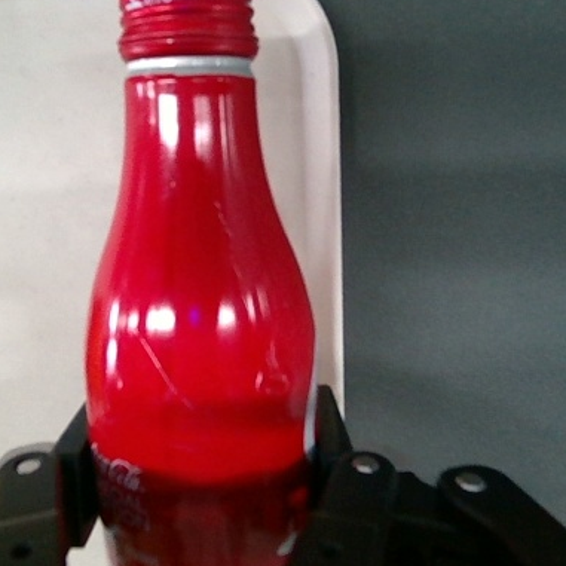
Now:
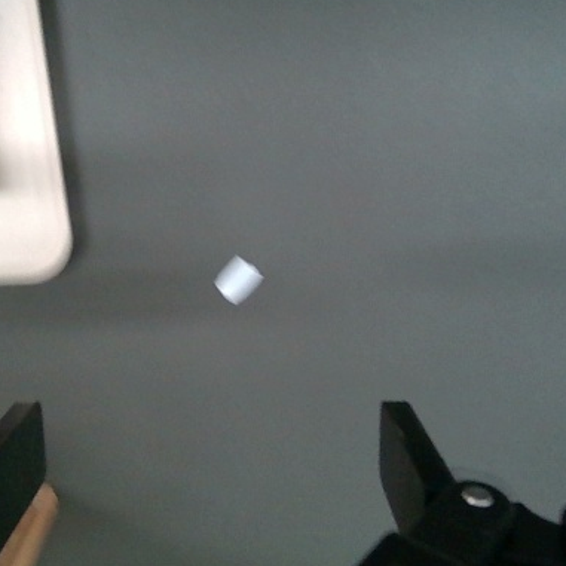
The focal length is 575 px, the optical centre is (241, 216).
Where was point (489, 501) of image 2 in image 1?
on the gripper
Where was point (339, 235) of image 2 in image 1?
out of view
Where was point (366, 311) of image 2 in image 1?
out of view
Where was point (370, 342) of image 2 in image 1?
out of view
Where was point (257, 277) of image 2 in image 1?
out of view
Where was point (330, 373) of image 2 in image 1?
out of view
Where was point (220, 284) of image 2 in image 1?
out of view
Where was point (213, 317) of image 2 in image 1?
out of view
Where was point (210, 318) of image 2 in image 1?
out of view
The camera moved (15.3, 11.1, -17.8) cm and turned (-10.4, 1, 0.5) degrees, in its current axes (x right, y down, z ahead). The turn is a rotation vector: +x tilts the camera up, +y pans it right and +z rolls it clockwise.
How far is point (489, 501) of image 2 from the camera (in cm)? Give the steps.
Same point in image 1: it moves with the camera, so can't triangulate
Depth by eye ≈ 9.1 cm
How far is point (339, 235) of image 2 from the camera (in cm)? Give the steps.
Same point in image 1: out of view, so can't triangulate
Depth by eye ≈ 40.1 cm
